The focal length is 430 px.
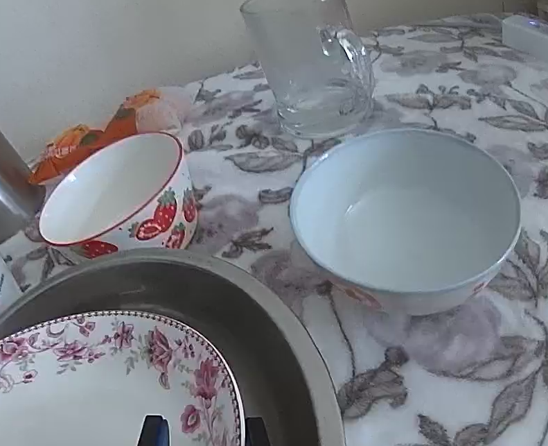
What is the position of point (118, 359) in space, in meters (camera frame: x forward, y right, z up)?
(0.172, -0.068, -0.059)

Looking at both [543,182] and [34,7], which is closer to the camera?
[543,182]

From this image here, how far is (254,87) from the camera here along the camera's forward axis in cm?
45.4

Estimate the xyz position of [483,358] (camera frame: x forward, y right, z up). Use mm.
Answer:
(183, 104, -59)

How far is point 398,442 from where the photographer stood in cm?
16.6

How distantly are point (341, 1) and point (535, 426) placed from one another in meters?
0.293

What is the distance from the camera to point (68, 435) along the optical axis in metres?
0.149

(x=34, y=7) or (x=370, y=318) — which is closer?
(x=370, y=318)

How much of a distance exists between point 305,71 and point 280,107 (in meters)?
0.053

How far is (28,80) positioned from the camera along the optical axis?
0.503 m

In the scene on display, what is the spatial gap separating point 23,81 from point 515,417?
637 mm

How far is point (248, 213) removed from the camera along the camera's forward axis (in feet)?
0.995

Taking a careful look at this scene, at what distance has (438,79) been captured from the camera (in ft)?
1.233

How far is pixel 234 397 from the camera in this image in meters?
0.116

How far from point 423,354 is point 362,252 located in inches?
2.41

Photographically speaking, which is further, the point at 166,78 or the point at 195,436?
the point at 166,78

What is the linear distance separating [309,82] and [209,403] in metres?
0.258

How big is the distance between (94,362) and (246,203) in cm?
16.8

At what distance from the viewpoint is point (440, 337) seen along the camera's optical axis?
19.8 centimetres

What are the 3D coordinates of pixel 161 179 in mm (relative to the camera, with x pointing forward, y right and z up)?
(312, -82, 34)

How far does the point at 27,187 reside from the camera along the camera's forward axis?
405mm

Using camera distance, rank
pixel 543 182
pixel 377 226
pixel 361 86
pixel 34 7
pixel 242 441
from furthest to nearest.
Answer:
pixel 34 7, pixel 361 86, pixel 543 182, pixel 377 226, pixel 242 441

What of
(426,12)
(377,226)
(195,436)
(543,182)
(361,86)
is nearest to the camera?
(195,436)
